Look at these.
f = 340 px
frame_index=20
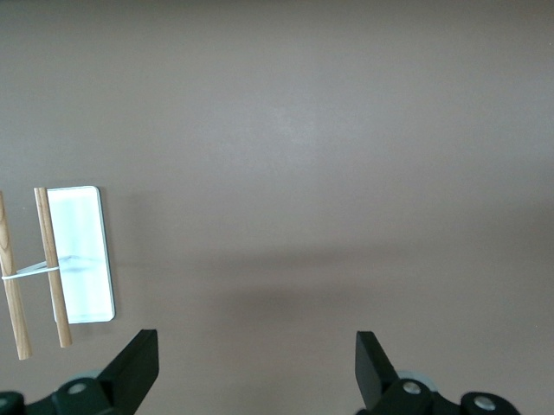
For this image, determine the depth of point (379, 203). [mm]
Approx. 561 millimeters
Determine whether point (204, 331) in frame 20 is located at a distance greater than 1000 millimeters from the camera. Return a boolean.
False
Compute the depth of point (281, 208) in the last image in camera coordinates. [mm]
Approx. 568 millimeters
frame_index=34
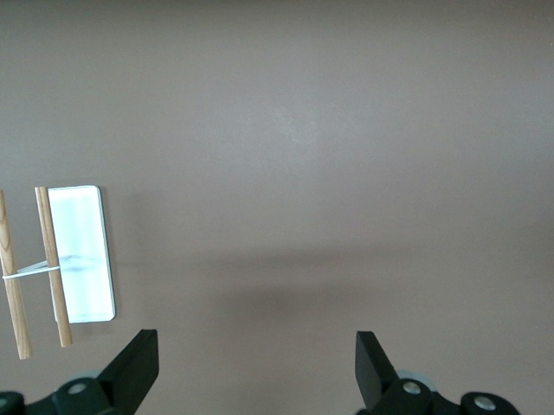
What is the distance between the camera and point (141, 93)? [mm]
Approx. 556 millimeters
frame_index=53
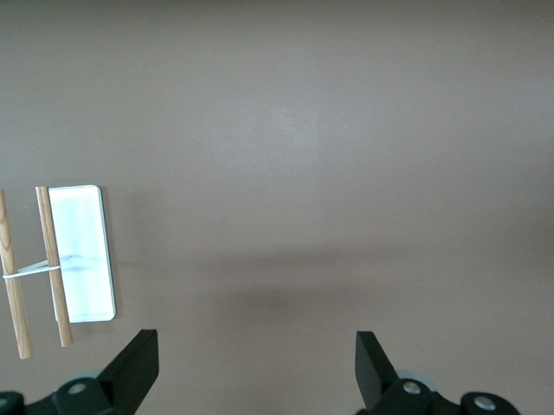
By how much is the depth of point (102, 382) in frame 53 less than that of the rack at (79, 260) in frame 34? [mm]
472 millimeters
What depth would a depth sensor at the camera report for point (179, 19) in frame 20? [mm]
Approx. 542 millimeters
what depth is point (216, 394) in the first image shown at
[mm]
Approx. 607 millimeters
